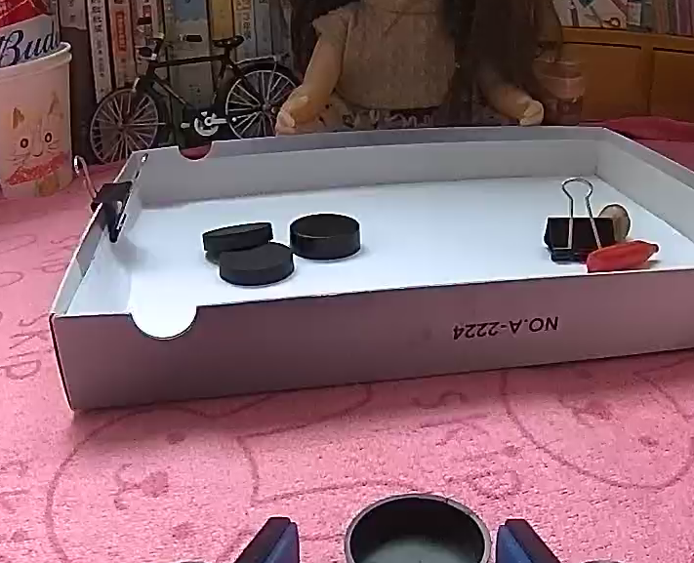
Behind the can at (2, 2), at a greater camera distance, sits the model bicycle at (192, 101), by 0.145 m.
Weighing the black binder clip at (568, 233) against the white cardboard tray at (309, 355) for camera distance, the nearer is the white cardboard tray.
In the comparison between the spot at (602, 112) and the doll at (407, 28), the closer to the camera is the doll at (407, 28).
Relative to the camera, the spot at (122, 436) sits at a depth of 0.223 m.
In terms of distance to the camera, between the spot at (504, 427) and the spot at (581, 552) the larger belongs to the spot at (504, 427).
The 3D distance between the spot at (360, 452) and the spot at (581, 552) comes to 0.073 m.
Looking through the camera, the spot at (486, 441) is about 0.215 m away.
